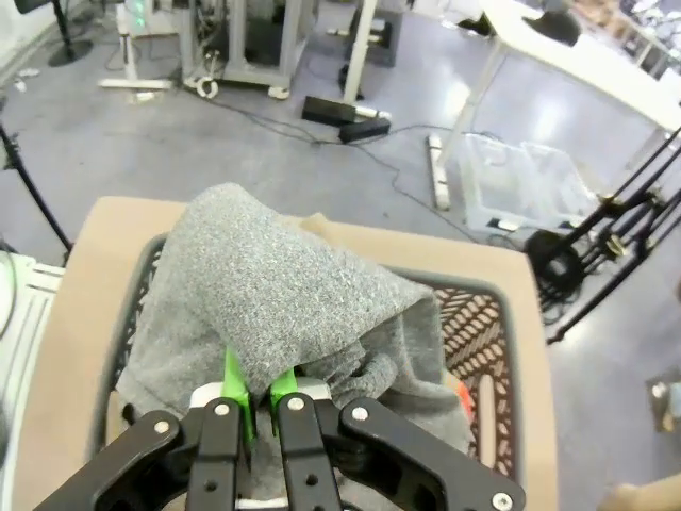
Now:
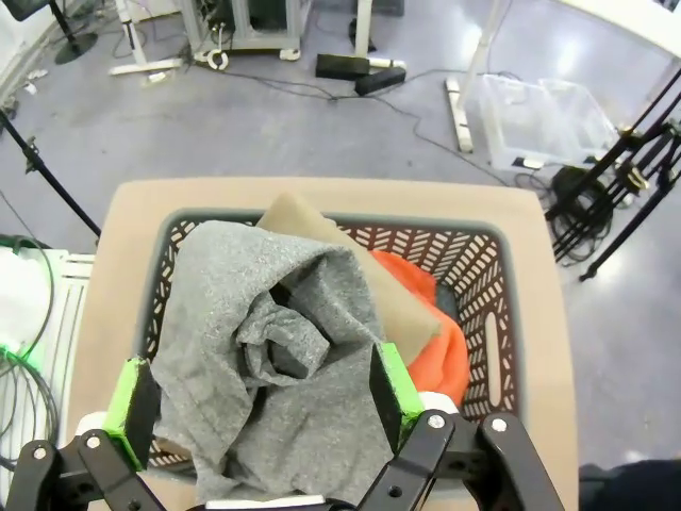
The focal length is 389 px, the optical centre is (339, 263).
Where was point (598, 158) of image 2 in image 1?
[574, 223]
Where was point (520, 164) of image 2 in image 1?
[495, 225]
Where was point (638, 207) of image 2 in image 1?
[611, 274]
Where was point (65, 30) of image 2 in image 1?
[63, 33]
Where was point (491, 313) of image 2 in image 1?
[487, 375]
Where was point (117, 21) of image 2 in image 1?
[115, 33]
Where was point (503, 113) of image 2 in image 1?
[483, 173]
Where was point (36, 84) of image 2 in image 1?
[27, 82]
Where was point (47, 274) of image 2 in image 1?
[11, 279]
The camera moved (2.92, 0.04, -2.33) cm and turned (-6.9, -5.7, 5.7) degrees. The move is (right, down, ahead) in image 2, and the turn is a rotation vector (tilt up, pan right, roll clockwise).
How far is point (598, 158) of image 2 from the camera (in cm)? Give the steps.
In image 1: (574, 223)
Lens distortion: too large to triangulate
Depth by eye: about 155.0 cm
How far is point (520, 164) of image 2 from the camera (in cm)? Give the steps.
In image 1: (495, 225)
Lens distortion: too large to triangulate
Depth by eye: about 154.3 cm
